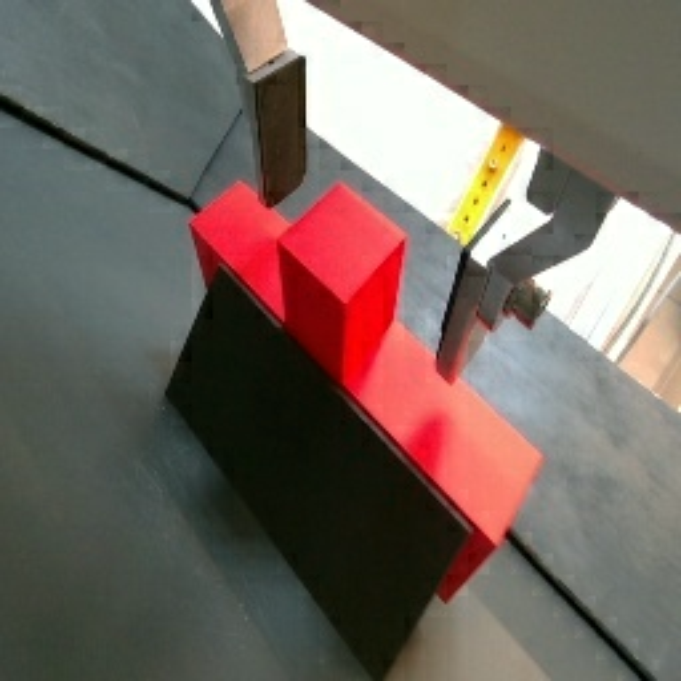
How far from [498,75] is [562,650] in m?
0.263

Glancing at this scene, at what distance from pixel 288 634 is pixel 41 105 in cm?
37.9

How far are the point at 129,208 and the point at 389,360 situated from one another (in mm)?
284

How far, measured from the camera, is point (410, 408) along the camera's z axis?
0.144 m

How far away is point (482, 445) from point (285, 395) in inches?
2.73

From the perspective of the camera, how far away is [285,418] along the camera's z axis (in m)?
0.152

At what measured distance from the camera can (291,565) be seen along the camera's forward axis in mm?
147

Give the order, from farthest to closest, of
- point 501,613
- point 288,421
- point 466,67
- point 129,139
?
1. point 129,139
2. point 501,613
3. point 288,421
4. point 466,67

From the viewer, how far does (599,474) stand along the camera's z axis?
35.3 cm

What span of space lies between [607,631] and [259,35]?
35.7 centimetres

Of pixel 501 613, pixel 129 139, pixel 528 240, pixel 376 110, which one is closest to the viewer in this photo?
pixel 528 240

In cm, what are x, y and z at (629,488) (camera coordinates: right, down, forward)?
(25.1, 9.2, 34.9)

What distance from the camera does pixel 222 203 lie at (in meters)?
0.189

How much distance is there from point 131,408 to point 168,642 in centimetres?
7.6

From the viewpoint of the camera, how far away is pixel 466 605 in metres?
0.208

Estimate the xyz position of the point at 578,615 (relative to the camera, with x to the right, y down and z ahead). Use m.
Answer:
(0.179, 0.149, 0.301)

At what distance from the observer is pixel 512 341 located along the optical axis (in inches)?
16.40

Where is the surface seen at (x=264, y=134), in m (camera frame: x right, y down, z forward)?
(-0.023, -0.054, 0.142)

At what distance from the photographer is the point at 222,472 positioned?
16.3 centimetres

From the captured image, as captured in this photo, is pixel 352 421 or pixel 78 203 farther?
pixel 78 203

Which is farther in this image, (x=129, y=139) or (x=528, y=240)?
(x=129, y=139)

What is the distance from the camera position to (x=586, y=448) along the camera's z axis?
1.195 feet

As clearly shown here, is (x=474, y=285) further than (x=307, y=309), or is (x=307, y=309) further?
(x=307, y=309)
